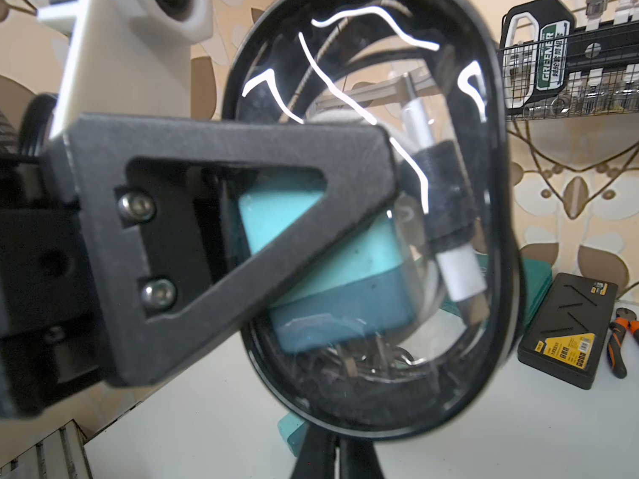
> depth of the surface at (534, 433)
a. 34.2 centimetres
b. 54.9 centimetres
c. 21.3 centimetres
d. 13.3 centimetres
a
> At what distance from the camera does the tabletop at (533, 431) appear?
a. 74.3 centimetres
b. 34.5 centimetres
b
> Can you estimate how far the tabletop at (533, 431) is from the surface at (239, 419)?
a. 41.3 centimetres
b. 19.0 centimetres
a
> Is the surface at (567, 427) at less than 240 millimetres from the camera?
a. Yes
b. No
b
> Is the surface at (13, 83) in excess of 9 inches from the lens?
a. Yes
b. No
a
